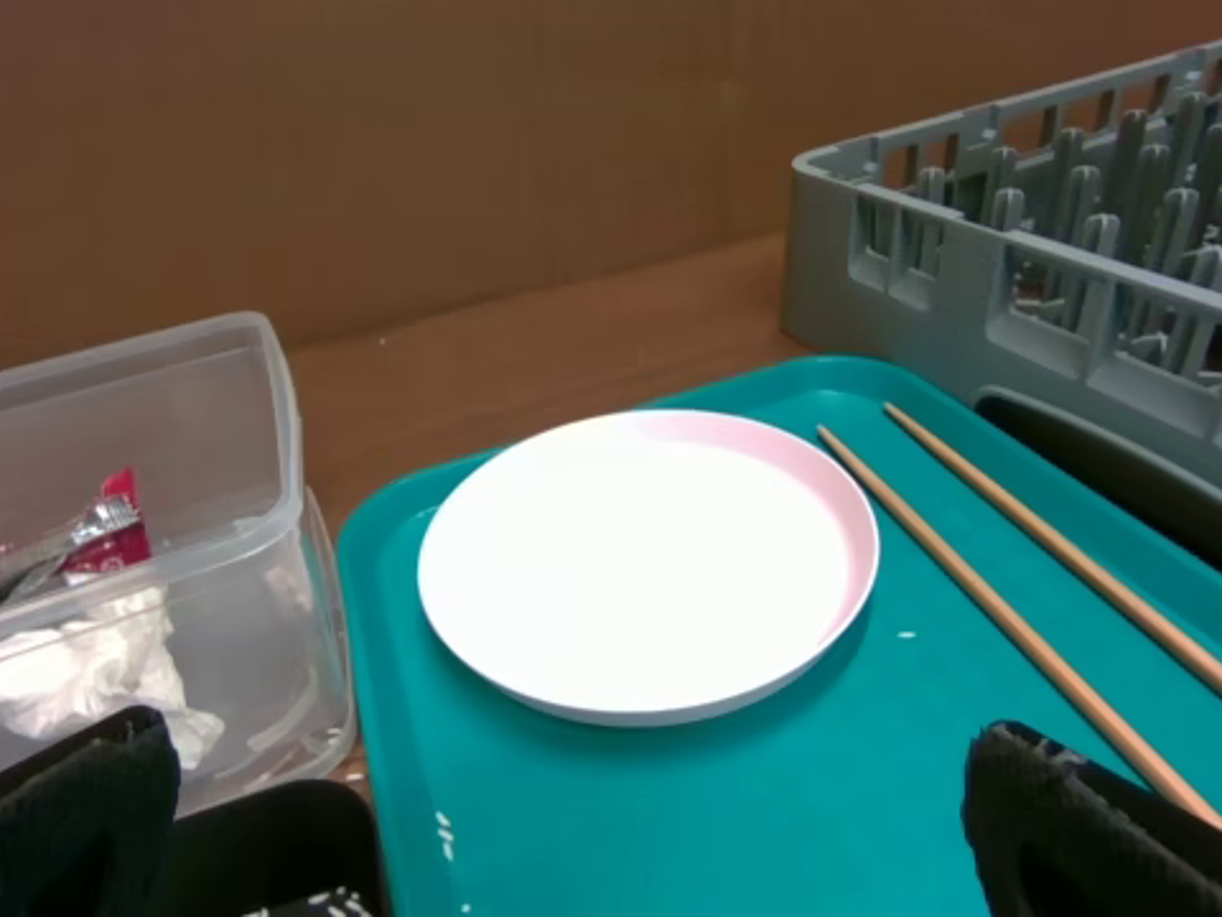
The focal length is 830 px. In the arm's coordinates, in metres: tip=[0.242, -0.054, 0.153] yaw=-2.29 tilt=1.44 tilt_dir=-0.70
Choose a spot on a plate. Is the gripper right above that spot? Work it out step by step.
Plate: pixel (650, 551)
Spot straight below the gripper: below the image
Gap right in the image ≈ 0.016 m
Gap up in the image ≈ 0.209 m
Image right, in the arm's axes = (cos(yaw), sin(yaw)) = (cos(-2.29), sin(-2.29)) = (-0.659, -0.752)
Image up, in the arm's axes = (-sin(yaw), cos(yaw)) = (0.752, -0.659)
Move = gap right * image right + gap up * image up = 0.016 * (-0.659, -0.752) + 0.209 * (0.752, -0.659) = (0.147, -0.150) m
Goal = tip + move = (0.242, -0.054) + (0.147, -0.150) = (0.389, -0.204) m
Distance to move = sqrt(0.147^2 + (-0.150)^2) = 0.210 m
Lined up (within 0.02 m)? 0.210 >= 0.02, so no
